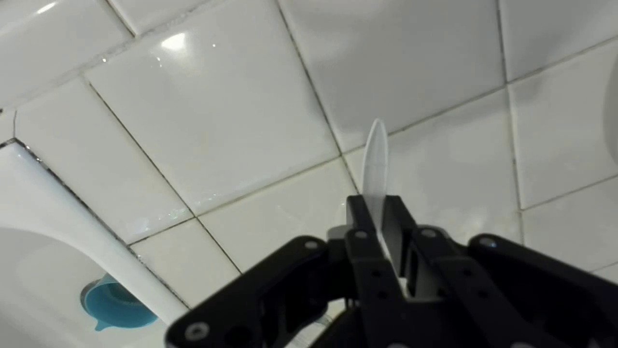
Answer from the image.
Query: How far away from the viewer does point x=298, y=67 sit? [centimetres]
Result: 20.2
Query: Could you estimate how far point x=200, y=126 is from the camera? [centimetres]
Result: 21.4
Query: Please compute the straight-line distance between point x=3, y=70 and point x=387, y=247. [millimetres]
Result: 215
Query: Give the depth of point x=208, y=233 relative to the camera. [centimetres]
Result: 26.1
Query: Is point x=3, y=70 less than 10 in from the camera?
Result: yes
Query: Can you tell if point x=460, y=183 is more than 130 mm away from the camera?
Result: yes
